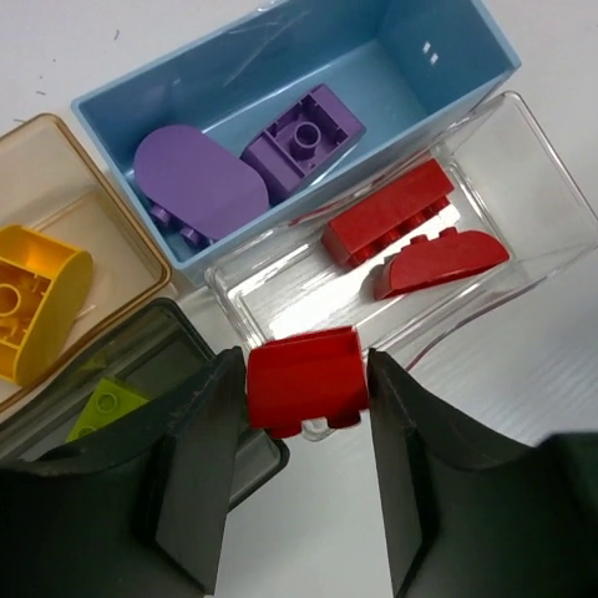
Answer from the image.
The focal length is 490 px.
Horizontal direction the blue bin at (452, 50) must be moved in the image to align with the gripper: left.
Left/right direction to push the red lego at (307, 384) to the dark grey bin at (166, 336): left.
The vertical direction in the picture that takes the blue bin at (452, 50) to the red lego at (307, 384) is down.
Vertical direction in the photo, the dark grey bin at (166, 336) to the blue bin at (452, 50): up.
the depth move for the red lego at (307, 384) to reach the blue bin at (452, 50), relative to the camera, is farther
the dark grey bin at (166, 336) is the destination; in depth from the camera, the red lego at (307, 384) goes farther
